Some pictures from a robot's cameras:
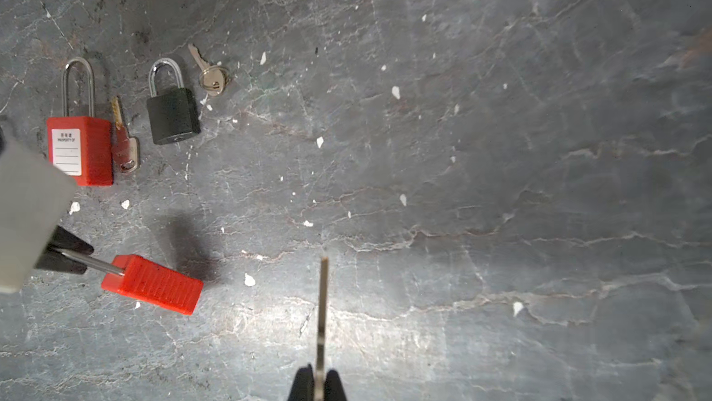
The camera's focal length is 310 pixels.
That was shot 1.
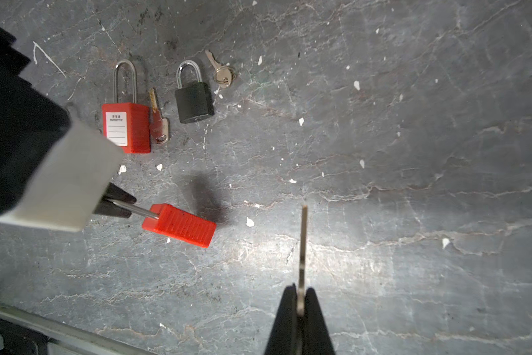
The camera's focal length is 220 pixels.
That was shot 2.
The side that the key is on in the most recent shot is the left.
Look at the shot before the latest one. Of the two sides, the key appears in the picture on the left.
